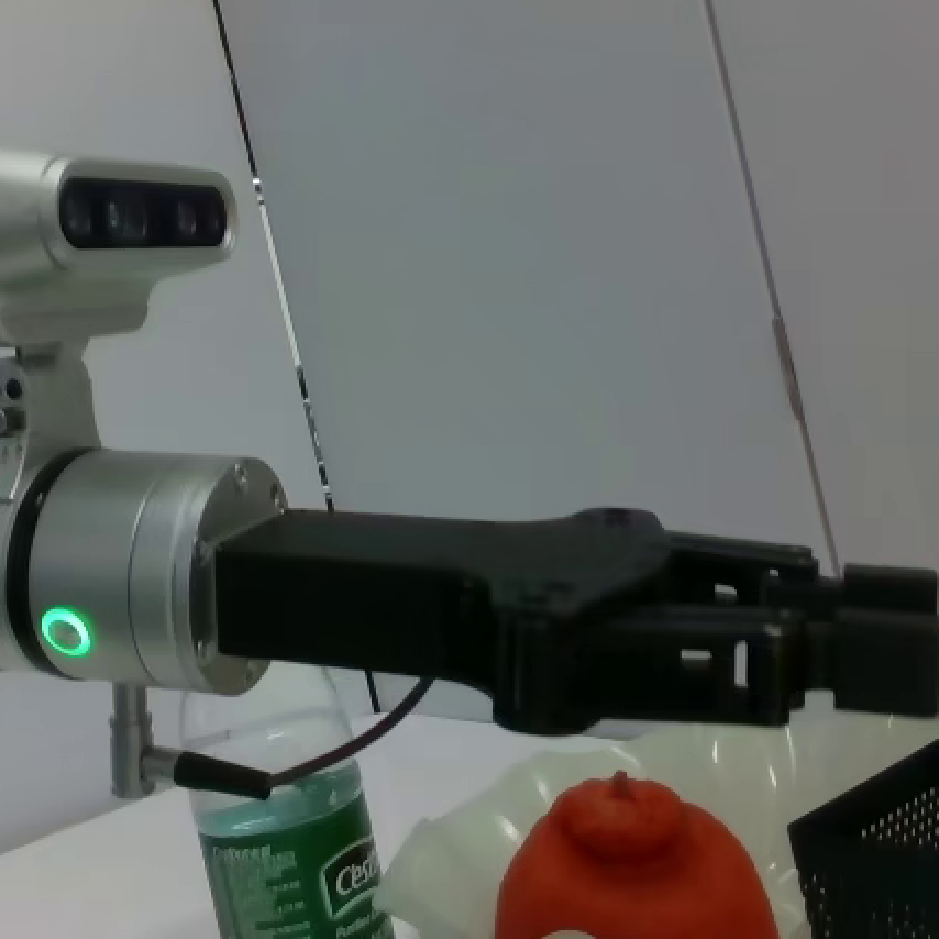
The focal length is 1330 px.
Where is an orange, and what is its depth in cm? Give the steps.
Pixel: (632, 876)
Edges: (515, 855), (748, 855)
Size in pixels = 748 - 515 = 233 px
Physical size ~ 7.5 cm
Distance from the camera = focal length * physical size / size in pixels = 1330 * 7.5 / 233 = 42.8 cm
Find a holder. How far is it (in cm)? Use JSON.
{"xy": [913, 860], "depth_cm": 24.9}
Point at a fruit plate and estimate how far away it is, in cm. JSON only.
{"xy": [484, 860], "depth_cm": 49.1}
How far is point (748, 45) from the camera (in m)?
0.606
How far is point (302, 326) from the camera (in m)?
0.952
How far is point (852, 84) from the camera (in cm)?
56.7
